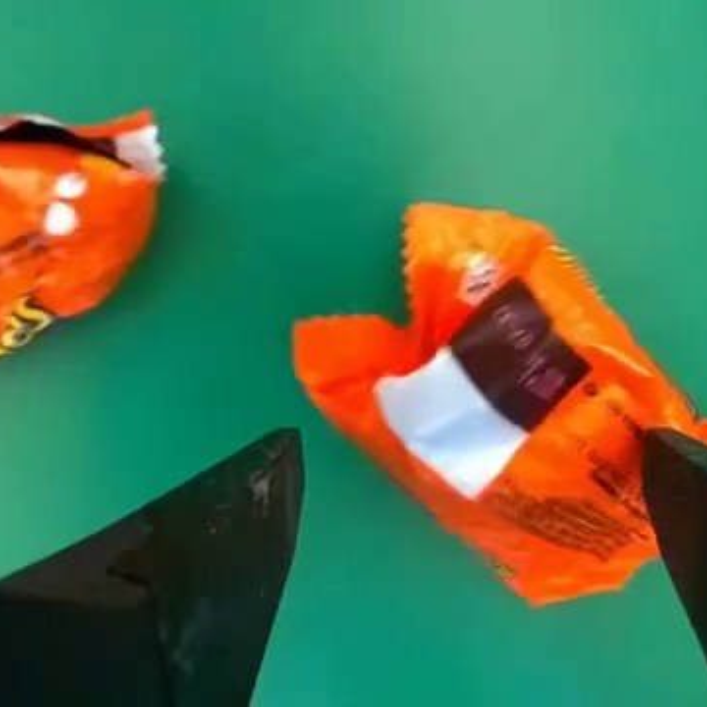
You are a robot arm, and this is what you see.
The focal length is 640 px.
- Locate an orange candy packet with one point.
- 519,401
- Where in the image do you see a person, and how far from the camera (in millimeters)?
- not visible
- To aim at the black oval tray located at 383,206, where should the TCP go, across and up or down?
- can't see any black oval tray
